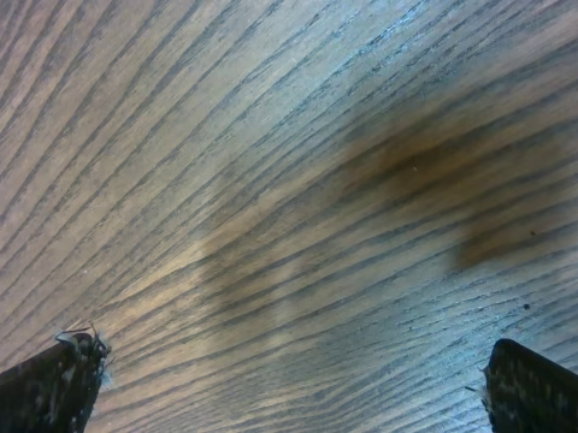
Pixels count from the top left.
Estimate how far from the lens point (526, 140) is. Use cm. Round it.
10 cm.
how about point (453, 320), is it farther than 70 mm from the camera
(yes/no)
Yes.
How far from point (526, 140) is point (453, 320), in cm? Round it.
6 cm.
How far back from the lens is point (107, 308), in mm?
169 mm.
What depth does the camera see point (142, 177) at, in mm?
145 mm.
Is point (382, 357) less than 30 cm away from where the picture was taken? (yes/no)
Yes.
